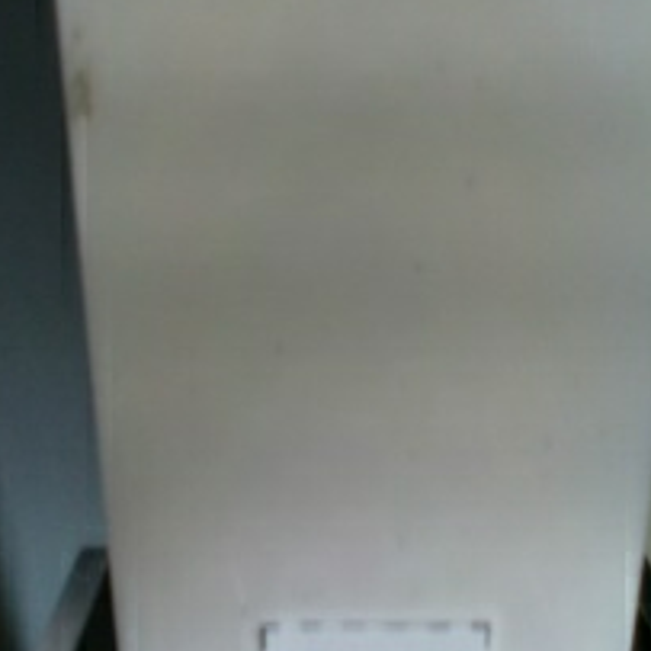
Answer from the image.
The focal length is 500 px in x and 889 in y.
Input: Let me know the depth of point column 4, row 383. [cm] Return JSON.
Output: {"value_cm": 24.7}
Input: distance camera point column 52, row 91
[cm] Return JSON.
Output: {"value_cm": 22.5}
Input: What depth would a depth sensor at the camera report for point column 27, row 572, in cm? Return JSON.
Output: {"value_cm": 26.6}
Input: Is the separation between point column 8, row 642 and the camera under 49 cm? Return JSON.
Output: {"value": true}
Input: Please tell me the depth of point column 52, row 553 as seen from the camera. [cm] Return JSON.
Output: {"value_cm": 26.5}
